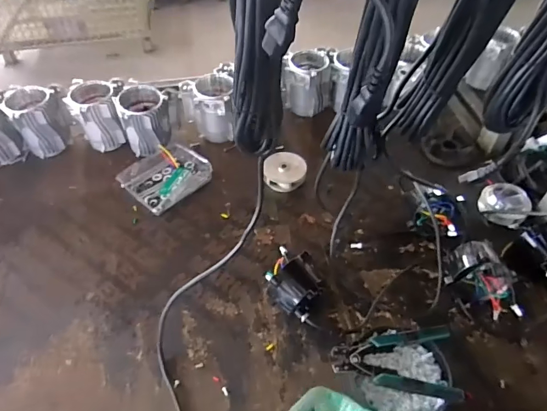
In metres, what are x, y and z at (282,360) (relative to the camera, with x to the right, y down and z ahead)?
(0.015, 0.255, 0.682)

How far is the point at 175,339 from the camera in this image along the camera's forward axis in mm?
698

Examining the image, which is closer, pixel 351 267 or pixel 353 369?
pixel 353 369

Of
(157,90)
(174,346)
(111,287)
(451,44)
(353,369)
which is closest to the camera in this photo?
(451,44)

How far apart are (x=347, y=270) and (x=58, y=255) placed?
55.9 cm

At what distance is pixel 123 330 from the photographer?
714mm

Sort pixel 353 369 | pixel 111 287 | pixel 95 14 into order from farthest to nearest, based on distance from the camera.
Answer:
pixel 95 14 > pixel 111 287 > pixel 353 369

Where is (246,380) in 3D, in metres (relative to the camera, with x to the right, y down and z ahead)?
(-0.043, 0.279, 0.662)

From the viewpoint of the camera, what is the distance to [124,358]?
68.1 centimetres

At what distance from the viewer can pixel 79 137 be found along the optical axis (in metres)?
1.023

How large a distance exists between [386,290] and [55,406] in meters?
0.571

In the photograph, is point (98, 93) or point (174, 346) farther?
point (98, 93)

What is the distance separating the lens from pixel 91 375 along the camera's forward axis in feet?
2.184

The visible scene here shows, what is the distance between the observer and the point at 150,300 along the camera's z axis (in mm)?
746

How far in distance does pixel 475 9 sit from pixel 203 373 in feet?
2.002

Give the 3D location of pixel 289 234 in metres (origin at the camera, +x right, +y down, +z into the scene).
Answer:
(0.033, 0.060, 0.842)

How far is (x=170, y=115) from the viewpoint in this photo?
0.968m

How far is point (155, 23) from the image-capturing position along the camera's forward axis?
2.564m

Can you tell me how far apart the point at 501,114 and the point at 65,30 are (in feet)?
8.520

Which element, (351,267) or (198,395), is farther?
(351,267)

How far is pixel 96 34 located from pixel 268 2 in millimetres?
2475

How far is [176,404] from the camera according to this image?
63.0 centimetres

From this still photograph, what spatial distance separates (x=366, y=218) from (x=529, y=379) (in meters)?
0.374
